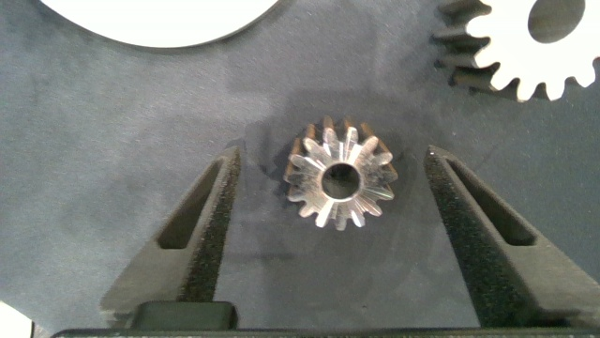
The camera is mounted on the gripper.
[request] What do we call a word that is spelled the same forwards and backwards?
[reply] A word that reads the same in both directions is called a palindrome.
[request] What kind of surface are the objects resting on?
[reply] A flat, dark grey surface
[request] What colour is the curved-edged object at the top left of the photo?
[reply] White
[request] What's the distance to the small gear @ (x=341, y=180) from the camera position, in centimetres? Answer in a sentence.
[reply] The distance from the camera to the small gear @ (x=341, y=180) is 12.0 cm.
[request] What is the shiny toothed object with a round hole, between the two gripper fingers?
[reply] A metal gear
